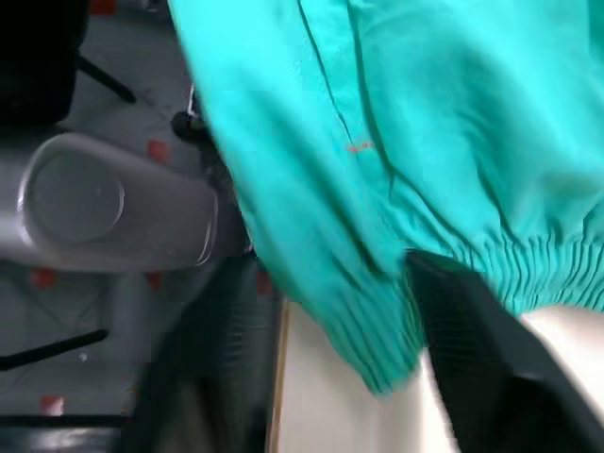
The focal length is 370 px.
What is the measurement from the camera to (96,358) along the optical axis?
814 millimetres

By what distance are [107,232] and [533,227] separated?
23.0 centimetres

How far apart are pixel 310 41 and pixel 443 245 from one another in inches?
2.62

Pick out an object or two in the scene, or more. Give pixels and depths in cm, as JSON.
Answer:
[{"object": "gathered waistband", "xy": [528, 263], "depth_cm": 10.7}]

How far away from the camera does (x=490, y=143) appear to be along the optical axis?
0.334ft

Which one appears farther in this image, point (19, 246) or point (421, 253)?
point (19, 246)

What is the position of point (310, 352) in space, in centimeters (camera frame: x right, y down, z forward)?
(0.4, 3.8, 11.2)

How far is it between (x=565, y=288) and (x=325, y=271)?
77mm

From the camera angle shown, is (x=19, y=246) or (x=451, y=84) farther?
(x=19, y=246)

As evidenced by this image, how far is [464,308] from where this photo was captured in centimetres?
7.1

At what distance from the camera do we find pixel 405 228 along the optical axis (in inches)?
4.04

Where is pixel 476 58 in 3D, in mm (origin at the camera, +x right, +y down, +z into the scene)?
(45, -42, 92)

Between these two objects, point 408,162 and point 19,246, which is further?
point 19,246

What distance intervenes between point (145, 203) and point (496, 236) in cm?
22.7

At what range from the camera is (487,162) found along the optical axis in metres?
0.103

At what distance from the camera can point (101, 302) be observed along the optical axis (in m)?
0.816

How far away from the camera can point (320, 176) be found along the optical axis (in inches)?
3.78

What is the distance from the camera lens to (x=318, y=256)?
0.097 m
